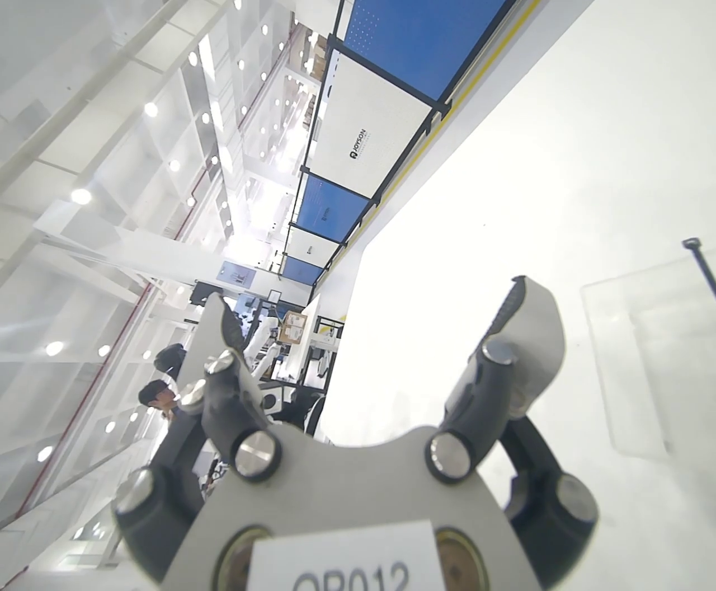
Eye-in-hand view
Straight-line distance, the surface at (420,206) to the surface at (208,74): eight hundred ten centimetres.
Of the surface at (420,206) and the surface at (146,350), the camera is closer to the surface at (420,206).
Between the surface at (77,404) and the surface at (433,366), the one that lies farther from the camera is the surface at (77,404).
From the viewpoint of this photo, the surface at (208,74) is five hundred ninety centimetres away.
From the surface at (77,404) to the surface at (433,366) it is eight hundred seventy-six centimetres.
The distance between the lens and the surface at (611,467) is fifteen centimetres.
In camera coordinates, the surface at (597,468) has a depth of sixteen centimetres.
